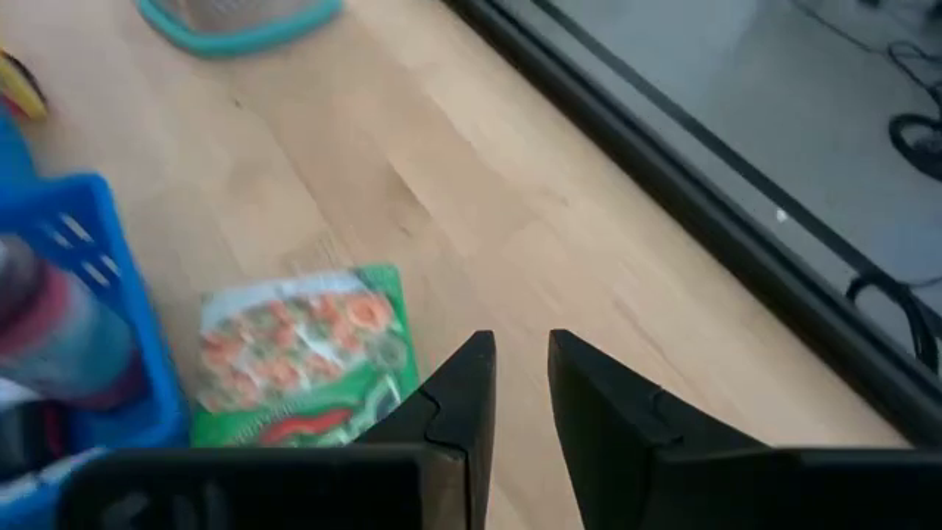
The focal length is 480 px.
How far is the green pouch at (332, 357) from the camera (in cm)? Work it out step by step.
Actual span ≈ 7.0 cm
Opposite edges: (202, 378), (412, 345)
Span in pixels = √((412 − 202)² + (378 − 345)²) = 213 px
Depth = focal length × actual span ÷ span in pixels = 480 × 7.0 ÷ 213 = 15.8 cm
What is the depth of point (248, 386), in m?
0.154
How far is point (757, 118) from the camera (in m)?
1.626
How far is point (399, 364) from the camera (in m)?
0.162
